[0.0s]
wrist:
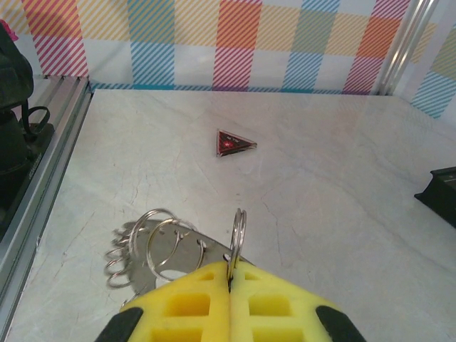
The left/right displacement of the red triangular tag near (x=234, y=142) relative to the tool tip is 0.4 inches to the right.
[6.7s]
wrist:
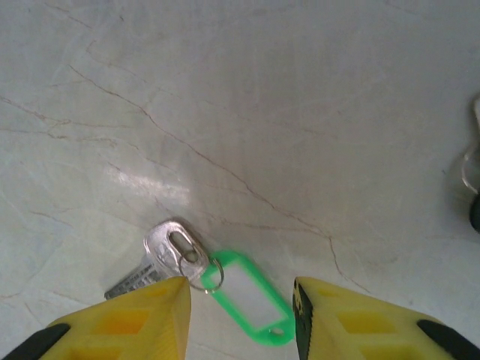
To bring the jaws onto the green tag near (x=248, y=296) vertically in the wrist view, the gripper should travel 0.7 inches down.
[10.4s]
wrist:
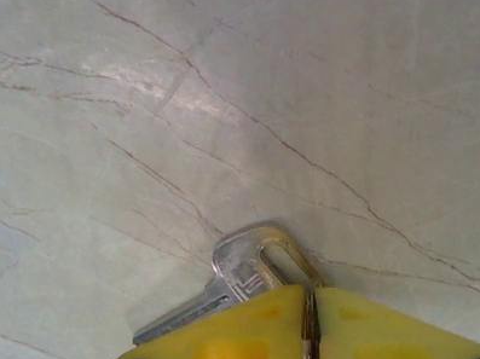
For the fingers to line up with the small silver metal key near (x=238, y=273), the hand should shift 0.6 inches to the left.
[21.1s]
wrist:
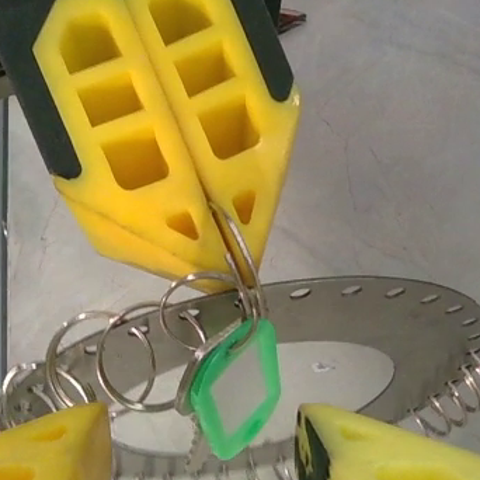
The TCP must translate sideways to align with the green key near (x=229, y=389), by 0.2 inches to the right.
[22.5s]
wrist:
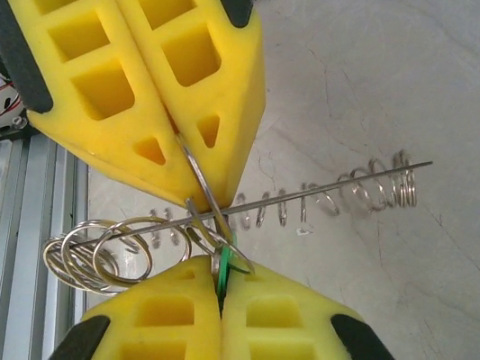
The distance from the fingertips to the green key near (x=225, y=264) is 0.5 inches.
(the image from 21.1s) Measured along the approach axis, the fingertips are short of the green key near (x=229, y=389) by 0.7 inches.
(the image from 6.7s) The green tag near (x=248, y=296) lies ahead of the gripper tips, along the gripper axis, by 0.6 inches.
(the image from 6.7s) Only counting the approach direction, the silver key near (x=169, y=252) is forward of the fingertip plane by 0.9 inches.
